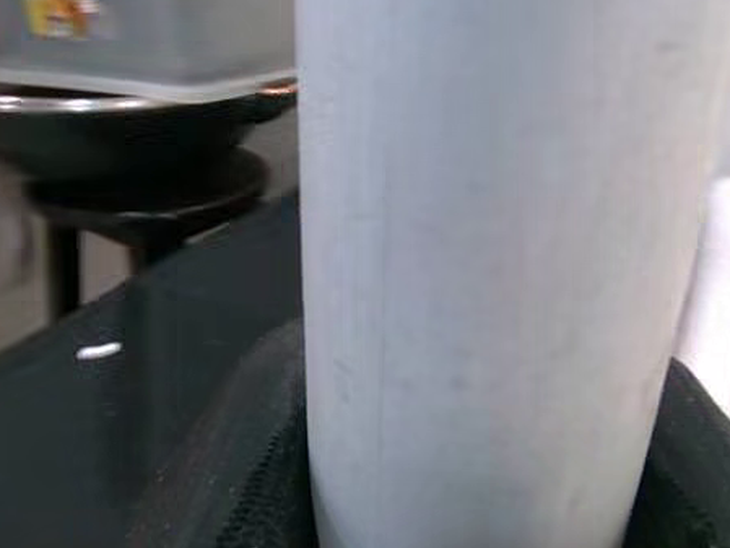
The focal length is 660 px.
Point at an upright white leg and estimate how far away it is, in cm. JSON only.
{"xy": [508, 259], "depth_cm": 5.1}
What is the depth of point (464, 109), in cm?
5.0
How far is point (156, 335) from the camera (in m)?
0.36
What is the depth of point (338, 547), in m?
0.07
